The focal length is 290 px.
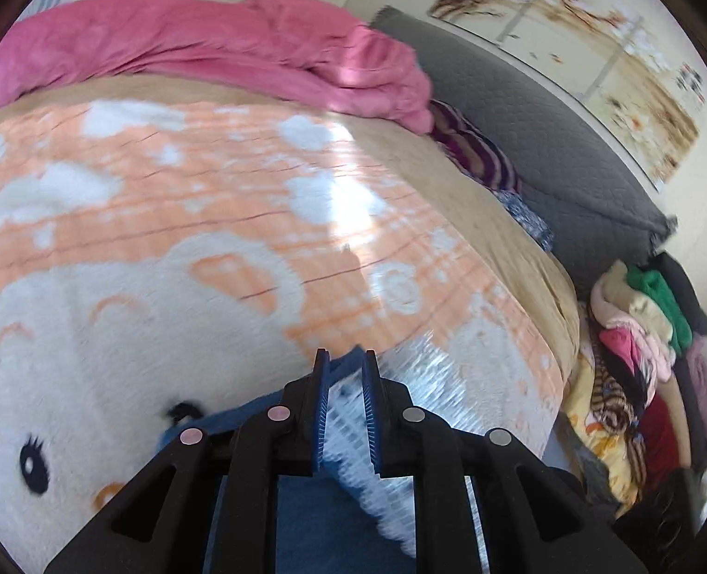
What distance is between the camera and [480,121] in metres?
1.113

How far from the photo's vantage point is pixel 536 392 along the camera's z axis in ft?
0.992

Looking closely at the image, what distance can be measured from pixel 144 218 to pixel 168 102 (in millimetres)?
293

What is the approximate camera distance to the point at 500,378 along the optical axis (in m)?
0.279

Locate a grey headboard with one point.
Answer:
[548, 137]

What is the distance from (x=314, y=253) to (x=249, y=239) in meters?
0.062

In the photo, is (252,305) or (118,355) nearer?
(118,355)

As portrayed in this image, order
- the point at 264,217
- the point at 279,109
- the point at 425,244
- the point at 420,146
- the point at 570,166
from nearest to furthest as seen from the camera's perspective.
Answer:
the point at 264,217 → the point at 425,244 → the point at 279,109 → the point at 420,146 → the point at 570,166

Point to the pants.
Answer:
(318,525)

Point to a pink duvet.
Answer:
(237, 54)

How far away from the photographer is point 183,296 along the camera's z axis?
17.0 cm

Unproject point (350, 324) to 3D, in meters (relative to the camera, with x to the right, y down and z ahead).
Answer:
(-0.002, 0.030, 0.231)

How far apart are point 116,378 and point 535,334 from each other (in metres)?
0.518

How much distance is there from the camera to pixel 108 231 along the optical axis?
156 millimetres

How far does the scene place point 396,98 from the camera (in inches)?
29.50

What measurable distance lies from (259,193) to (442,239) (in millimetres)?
277

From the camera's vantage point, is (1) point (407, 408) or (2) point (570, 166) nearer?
(1) point (407, 408)

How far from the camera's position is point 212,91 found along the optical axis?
0.391m

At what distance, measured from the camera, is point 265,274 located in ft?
0.708

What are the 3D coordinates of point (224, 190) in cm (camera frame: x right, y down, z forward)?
(-12.4, -9.3, 24.3)
